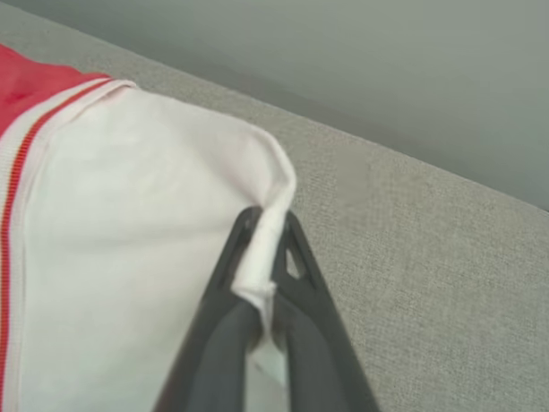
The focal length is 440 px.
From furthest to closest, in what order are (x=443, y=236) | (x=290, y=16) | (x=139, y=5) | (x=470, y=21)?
1. (x=139, y=5)
2. (x=290, y=16)
3. (x=470, y=21)
4. (x=443, y=236)

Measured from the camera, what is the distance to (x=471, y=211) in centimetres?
33.9

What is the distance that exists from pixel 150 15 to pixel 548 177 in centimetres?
52.0

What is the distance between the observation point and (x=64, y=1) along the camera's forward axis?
1.857ft

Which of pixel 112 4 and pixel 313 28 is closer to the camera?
pixel 313 28

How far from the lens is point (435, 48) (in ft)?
1.43

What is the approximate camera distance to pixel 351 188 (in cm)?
31.8

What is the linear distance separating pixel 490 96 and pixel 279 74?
0.775 ft

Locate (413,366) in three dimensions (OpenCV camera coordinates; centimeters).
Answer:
(8.0, 9.2, 26.3)

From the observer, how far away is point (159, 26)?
0.54 m

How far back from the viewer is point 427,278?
0.966 feet

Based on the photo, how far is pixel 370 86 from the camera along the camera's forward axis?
0.51 metres

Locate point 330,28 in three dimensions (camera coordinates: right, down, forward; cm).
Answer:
(6.0, -18.9, 45.9)

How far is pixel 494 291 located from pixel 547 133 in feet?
0.85

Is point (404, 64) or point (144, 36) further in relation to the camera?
point (144, 36)

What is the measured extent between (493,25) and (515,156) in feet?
0.59

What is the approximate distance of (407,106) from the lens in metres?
0.51

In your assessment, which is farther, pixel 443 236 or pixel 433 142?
pixel 433 142

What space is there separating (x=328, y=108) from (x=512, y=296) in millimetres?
328

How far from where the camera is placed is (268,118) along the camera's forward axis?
1.119ft

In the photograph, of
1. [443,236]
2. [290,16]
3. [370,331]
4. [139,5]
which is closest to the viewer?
[370,331]

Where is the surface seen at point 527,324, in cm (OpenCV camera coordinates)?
(16.5, 7.7, 29.8)

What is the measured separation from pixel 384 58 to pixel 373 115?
3.42 inches
